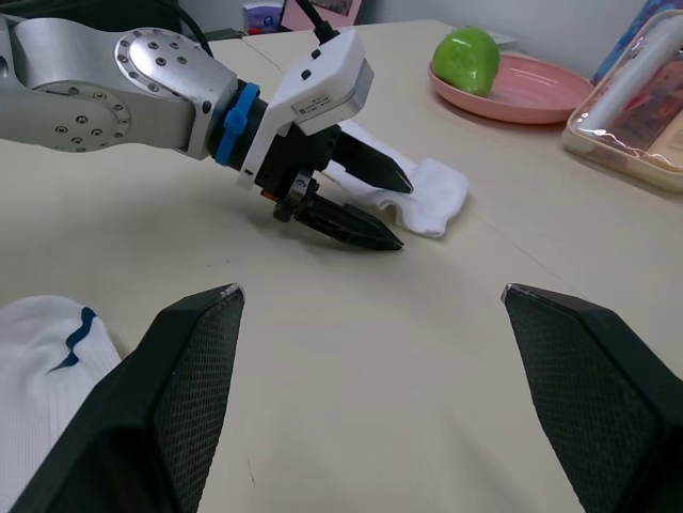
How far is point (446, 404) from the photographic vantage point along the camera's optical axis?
0.657ft

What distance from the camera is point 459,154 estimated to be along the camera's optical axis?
394 mm

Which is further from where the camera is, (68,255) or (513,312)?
(68,255)

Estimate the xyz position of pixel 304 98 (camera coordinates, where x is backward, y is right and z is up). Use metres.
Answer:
(-0.211, -0.018, 0.078)

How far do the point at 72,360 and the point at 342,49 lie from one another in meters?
0.200

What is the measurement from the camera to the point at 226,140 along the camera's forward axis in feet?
0.813

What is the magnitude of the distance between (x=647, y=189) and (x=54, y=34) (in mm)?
462

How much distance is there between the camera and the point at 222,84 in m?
0.243

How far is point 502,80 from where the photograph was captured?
545 millimetres

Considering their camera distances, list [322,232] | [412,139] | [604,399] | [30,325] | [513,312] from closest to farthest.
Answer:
[604,399] < [513,312] < [30,325] < [322,232] < [412,139]

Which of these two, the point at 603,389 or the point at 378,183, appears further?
the point at 378,183

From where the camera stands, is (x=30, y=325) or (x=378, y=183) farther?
(x=378, y=183)

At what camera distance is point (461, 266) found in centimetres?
27.7

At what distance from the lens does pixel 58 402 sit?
18.6cm

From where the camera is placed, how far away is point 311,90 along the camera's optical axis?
0.676ft

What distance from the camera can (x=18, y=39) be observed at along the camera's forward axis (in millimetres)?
208

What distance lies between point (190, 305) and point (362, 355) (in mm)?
147

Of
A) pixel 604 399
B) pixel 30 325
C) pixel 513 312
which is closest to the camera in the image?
pixel 604 399

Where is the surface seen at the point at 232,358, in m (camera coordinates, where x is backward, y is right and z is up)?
(-0.096, -0.025, -0.024)

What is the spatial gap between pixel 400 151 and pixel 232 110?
0.602 feet

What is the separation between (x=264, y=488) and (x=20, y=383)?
0.125m

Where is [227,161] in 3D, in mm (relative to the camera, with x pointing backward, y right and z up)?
(-260, -70, 58)

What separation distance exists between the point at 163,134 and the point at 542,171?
32.5 centimetres
